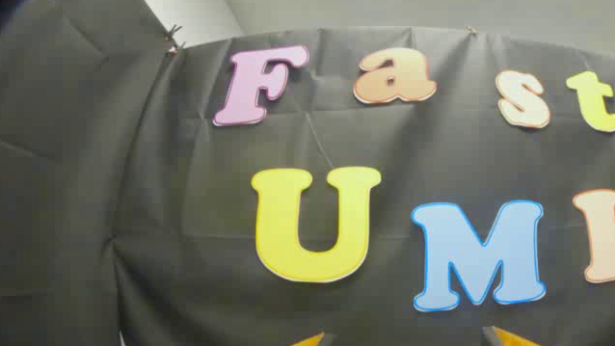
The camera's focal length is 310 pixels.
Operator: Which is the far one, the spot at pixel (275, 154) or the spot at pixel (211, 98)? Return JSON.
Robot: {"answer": "spot at pixel (211, 98)"}
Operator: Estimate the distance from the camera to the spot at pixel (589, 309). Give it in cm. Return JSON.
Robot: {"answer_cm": 47.1}
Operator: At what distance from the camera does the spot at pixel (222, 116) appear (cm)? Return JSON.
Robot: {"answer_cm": 94.5}
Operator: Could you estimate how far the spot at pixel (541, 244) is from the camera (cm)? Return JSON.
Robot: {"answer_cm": 57.9}
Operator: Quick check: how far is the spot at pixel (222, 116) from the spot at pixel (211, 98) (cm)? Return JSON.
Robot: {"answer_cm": 10.5}
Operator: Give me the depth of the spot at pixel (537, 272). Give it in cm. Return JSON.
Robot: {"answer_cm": 55.6}
